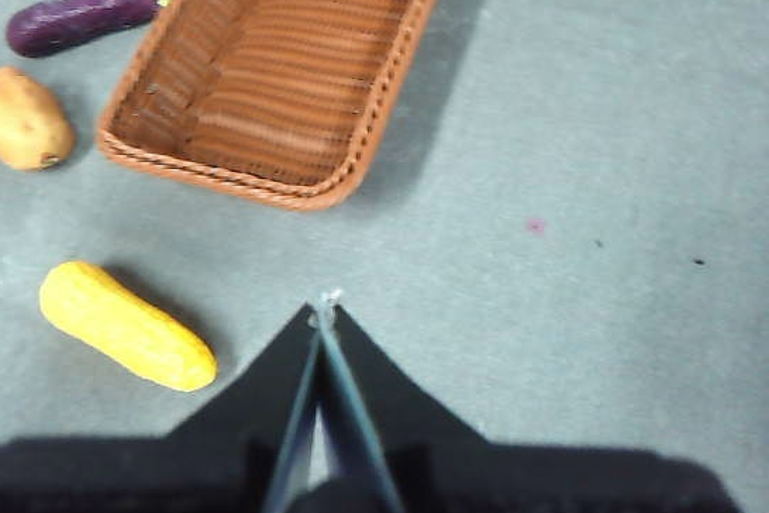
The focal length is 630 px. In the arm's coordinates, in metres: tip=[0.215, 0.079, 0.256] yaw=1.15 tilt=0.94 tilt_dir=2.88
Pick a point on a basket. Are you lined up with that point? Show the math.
Basket: at (292, 27)
Going straight down, the gripper lands at: (423, 483)
Gap right in the picture ~ -0.077 m
Gap up in the picture ~ 0.329 m
Picture right, in the arm's axes = (cos(yaw), sin(yaw)) = (cos(1.15), sin(1.15)) = (0.408, 0.913)
Picture up, in the arm's axes = (-sin(yaw), cos(yaw)) = (-0.913, 0.408)
Move = gap right * picture right + gap up * picture up = -0.077 * (0.408, 0.913) + 0.329 * (-0.913, 0.408) = (-0.332, 0.064) m
Goal = tip + move = (0.215, 0.079) + (-0.332, 0.064) = (-0.117, 0.143) m
Distance to move = sqrt((-0.332)**2 + 0.064**2) = 0.338 m
Lined up (within 0.02 m)? 0.338 >= 0.02, so no
